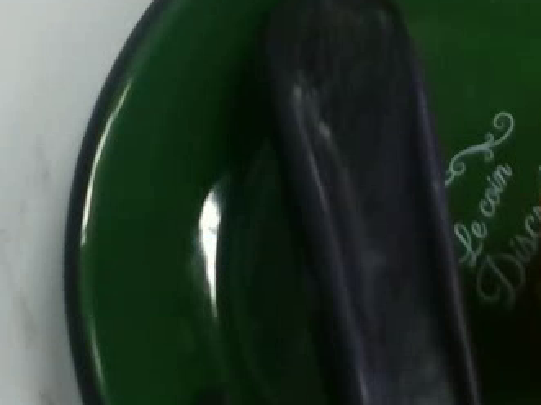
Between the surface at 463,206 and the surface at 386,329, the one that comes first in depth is the surface at 386,329.
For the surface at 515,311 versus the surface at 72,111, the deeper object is the surface at 72,111.
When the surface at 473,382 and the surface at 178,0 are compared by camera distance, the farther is the surface at 178,0.
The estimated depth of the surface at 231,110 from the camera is 26 cm.
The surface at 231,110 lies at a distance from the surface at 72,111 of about 5 cm.
